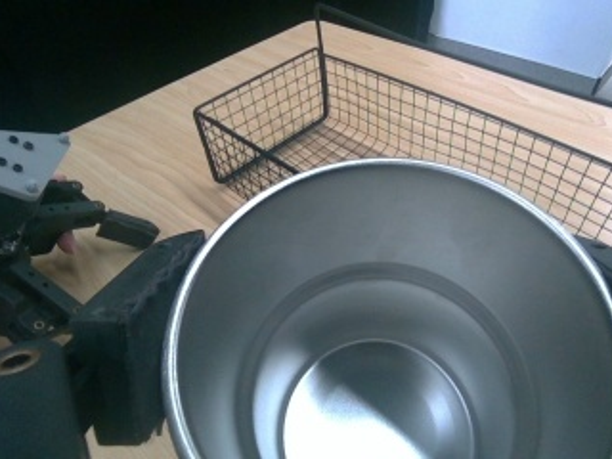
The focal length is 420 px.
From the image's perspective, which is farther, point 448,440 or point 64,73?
point 64,73

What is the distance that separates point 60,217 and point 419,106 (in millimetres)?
362

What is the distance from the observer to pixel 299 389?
0.100 meters

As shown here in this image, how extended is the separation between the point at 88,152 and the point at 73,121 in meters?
0.753

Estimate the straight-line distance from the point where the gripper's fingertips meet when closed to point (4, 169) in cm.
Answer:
20.7

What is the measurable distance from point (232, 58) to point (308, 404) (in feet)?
1.890

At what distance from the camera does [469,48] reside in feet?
5.961

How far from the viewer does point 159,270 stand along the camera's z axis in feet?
0.252

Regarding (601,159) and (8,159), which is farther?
(601,159)

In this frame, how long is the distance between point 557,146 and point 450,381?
24.2 cm

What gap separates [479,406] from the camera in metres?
0.091

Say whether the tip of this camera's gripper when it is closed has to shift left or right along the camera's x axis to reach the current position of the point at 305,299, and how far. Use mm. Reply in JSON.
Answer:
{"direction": "left", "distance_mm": 18}

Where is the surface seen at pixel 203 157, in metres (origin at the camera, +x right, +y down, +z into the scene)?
(-0.102, -0.073, 0.430)

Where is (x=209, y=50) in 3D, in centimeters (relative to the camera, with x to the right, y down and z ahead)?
(-26.6, -49.8, 117.7)

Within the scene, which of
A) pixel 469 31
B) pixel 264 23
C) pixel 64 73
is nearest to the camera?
pixel 64 73

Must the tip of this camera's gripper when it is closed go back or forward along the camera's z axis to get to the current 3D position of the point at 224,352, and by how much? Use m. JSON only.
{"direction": "back", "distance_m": 0.029}

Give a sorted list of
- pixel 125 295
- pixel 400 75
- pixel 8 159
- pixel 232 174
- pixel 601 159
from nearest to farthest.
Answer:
pixel 125 295 → pixel 8 159 → pixel 601 159 → pixel 232 174 → pixel 400 75

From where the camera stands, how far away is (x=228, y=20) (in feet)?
3.733

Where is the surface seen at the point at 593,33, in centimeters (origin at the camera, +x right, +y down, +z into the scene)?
(106.6, -72.7, 144.8)

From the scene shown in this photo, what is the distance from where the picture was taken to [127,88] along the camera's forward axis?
1.108 m

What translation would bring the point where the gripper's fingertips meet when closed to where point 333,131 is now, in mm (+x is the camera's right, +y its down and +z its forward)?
(13, -110, 326)

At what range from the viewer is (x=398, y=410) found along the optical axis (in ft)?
0.314

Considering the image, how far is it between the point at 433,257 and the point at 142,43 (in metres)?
1.163

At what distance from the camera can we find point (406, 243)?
0.306 ft

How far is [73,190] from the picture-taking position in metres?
0.316

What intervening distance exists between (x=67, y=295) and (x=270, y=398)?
211mm

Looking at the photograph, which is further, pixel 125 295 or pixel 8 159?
pixel 8 159
